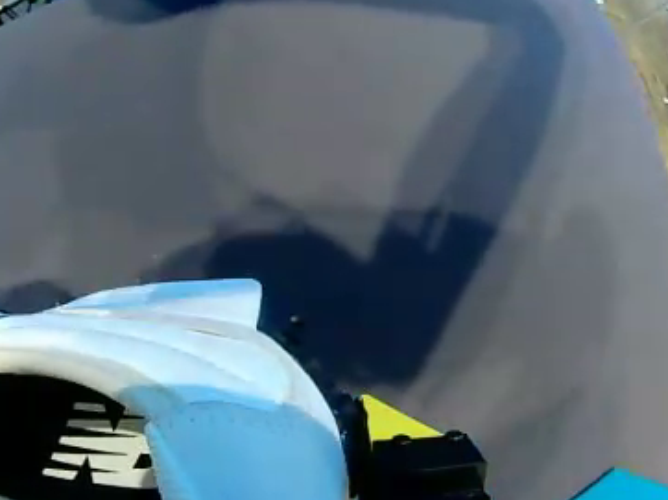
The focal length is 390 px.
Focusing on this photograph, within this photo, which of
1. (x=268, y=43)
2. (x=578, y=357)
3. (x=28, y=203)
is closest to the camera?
(x=28, y=203)

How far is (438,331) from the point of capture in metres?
0.299

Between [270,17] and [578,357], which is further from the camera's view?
[578,357]

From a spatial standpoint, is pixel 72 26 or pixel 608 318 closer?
pixel 72 26

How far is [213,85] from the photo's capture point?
283 millimetres

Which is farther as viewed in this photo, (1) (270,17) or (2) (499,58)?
(2) (499,58)

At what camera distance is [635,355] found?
0.351 meters

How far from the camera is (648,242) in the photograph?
0.373 metres

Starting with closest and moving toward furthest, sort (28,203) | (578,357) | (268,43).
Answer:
(28,203) → (268,43) → (578,357)

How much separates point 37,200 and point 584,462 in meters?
0.591

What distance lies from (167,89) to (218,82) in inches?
1.69

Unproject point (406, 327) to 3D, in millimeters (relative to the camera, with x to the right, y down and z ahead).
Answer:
(56, 60, 294)

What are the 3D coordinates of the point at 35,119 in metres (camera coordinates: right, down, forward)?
(-0.255, -0.112, 0.248)

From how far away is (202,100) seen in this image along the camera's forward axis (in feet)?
0.918

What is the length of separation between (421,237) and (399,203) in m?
0.032

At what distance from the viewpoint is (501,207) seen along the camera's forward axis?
323 millimetres

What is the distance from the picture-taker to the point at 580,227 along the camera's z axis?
344 millimetres

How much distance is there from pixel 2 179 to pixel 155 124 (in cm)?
15.0

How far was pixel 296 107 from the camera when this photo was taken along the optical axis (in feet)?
0.967

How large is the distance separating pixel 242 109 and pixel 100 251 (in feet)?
0.506

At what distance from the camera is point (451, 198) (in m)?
0.314

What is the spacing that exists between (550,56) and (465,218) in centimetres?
25.2

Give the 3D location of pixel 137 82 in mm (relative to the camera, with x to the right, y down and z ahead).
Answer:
(-161, -138, 270)
